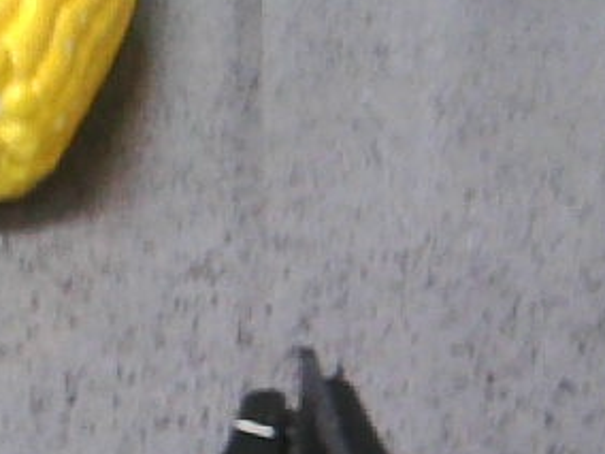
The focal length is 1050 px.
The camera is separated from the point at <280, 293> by 24.1 cm.
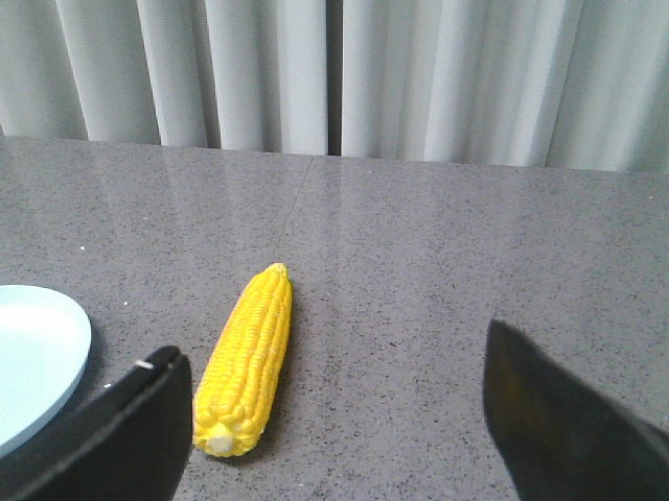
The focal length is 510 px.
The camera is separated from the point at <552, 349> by 40.3 cm.
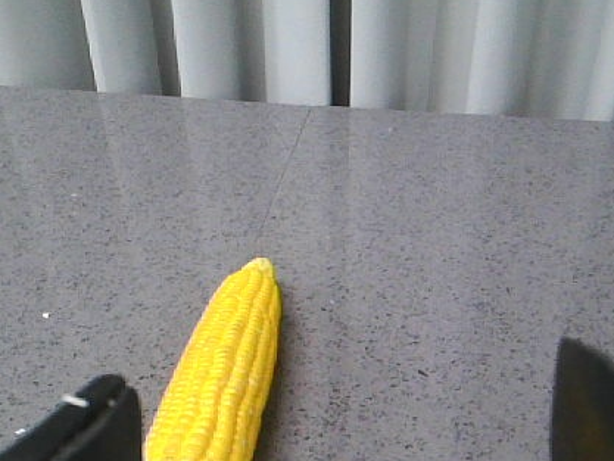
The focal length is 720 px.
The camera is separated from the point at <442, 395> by 39.0 cm.
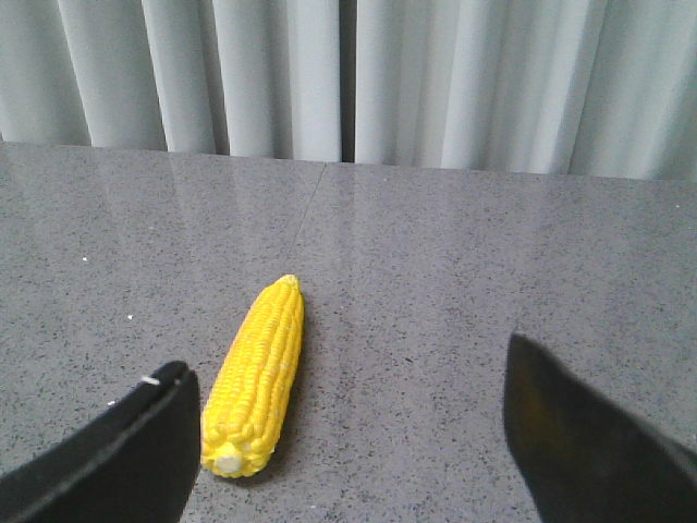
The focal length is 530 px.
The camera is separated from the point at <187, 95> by 70.6 cm.
